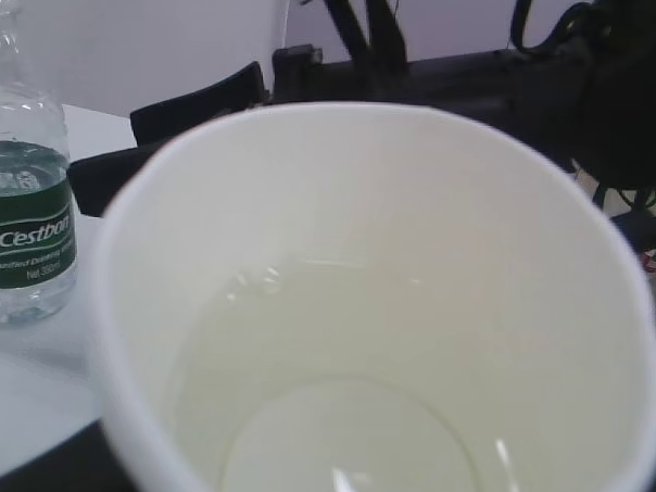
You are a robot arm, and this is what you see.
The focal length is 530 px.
<question>If I'm looking through this camera, how far away is the point at x=21, y=120 (metres)?</question>
<answer>0.237 m</answer>
<question>If I'm looking through this camera, how far away is the point at x=26, y=387 (metres)?</question>
<answer>0.251 m</answer>
<question>If I'm looking through this camera, how far away is the point at x=180, y=64 (metres)?</question>
<answer>0.926 m</answer>
<question>If I'm looking through this camera, how far away is the point at x=67, y=25 (metres)?</question>
<answer>0.649 m</answer>
<question>If I'm looking through this camera, how far away is the point at x=432, y=9 (metres)?</question>
<answer>1.607 m</answer>
